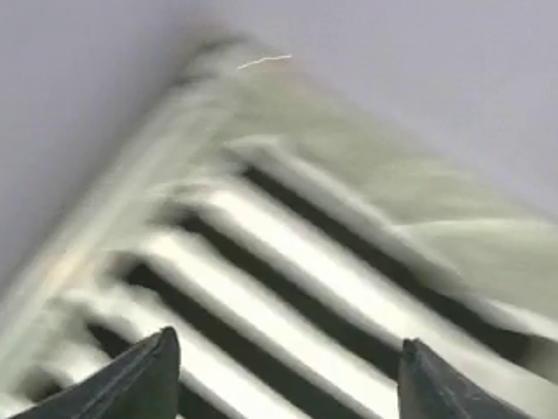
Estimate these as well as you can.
Question: What distance separates the surface at (138, 318) from the camera?
a: 1.221 m
b: 0.552 m
c: 0.821 m
d: 0.371 m
Answer: d: 0.371 m

Question: how far apart the surface at (68, 32) and the surface at (199, 35)
a: 0.032 m
b: 0.185 m
c: 0.058 m
d: 0.103 m
Answer: d: 0.103 m

Question: How far is the surface at (20, 322) from me, looking through this camera?
a: 0.378 m
b: 0.707 m
Answer: a: 0.378 m

Question: Which of these two is further from the camera: the surface at (68, 32), the surface at (199, 35)?
a: the surface at (199, 35)
b: the surface at (68, 32)
Answer: a: the surface at (199, 35)

Question: Report the depth value at the surface at (0, 261).
a: 0.206 m
b: 0.390 m
Answer: b: 0.390 m

Question: Let me know the depth of the surface at (511, 226).
a: 0.367 m
b: 0.178 m
Answer: a: 0.367 m

Question: Tell me the distance from the viewpoint to the surface at (288, 398).
a: 0.201 m
b: 0.118 m
c: 0.343 m
d: 0.069 m
Answer: c: 0.343 m

